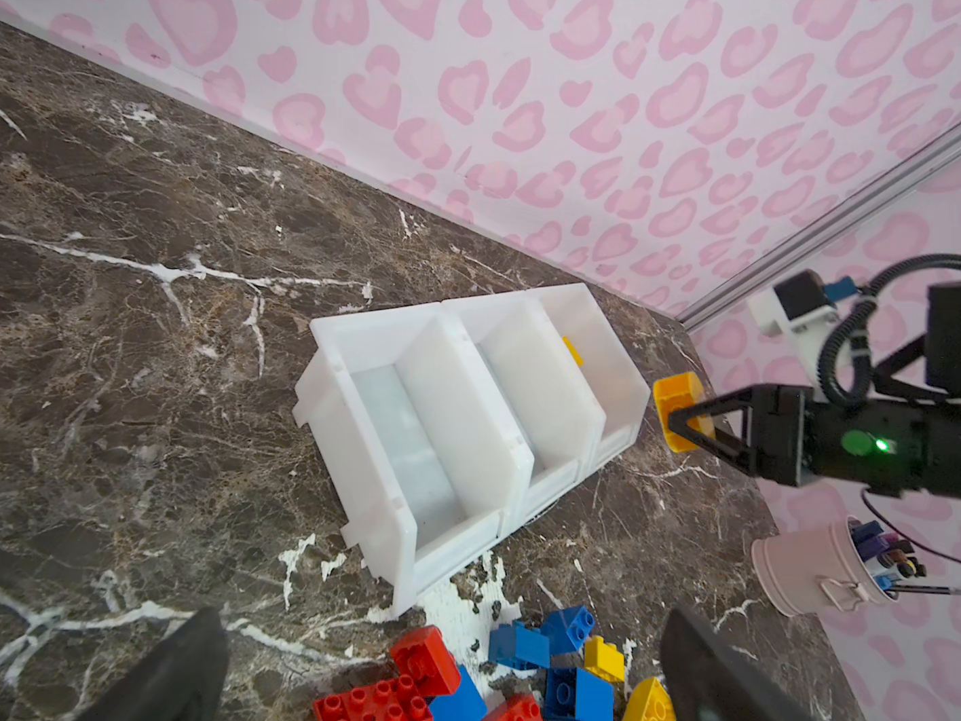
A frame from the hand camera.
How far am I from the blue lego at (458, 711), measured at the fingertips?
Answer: roughly 10.0 in
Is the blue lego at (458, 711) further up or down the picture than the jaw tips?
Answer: down
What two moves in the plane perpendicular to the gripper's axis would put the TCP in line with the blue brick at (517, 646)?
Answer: right 2.1 in, down 8.7 in
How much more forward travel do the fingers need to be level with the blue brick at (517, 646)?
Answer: roughly 5.7 in
